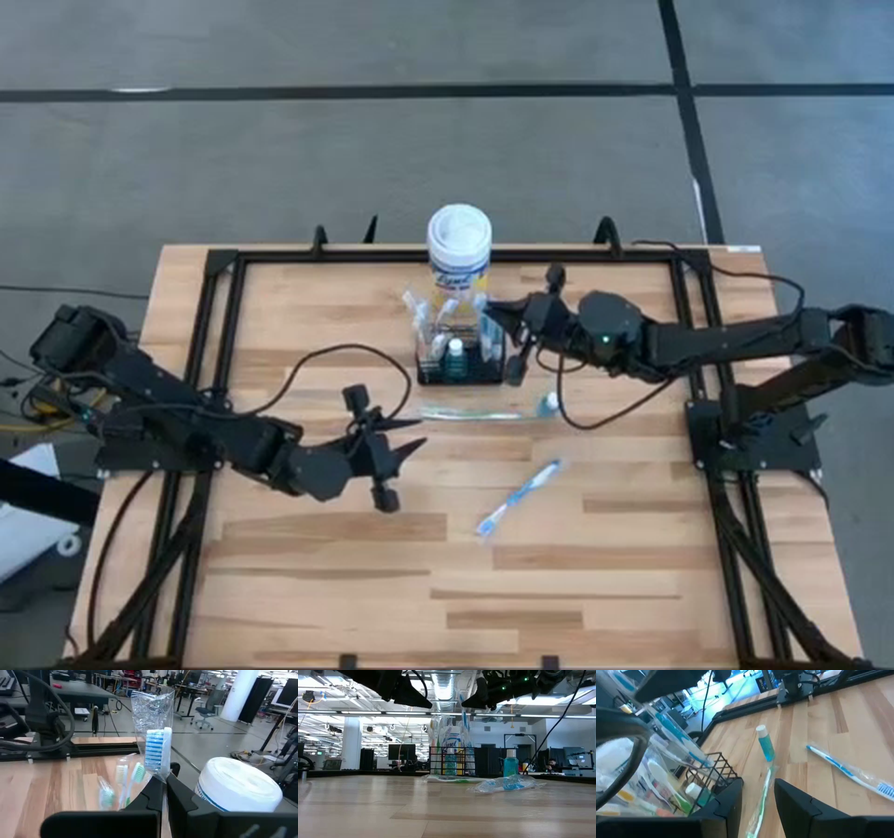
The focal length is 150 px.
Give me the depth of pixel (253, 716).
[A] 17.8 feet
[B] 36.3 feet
[A]
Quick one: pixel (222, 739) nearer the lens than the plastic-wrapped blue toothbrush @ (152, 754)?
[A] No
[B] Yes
[A]
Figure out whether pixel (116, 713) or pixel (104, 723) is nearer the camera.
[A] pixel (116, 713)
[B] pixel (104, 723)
[B]
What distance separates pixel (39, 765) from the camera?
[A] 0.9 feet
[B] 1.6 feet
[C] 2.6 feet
[B]
